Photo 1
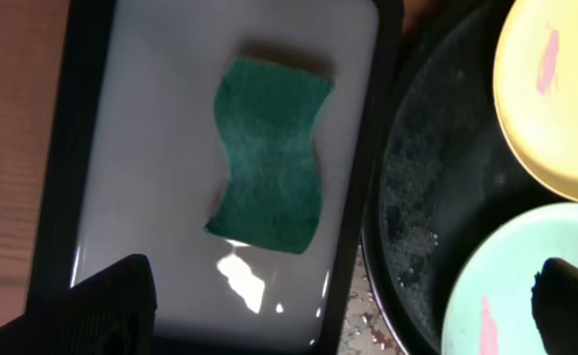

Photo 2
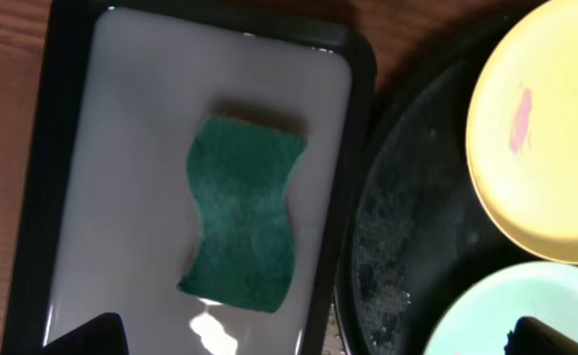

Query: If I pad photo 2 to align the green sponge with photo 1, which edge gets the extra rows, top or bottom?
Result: Bottom
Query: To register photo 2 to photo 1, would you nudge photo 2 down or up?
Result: Up
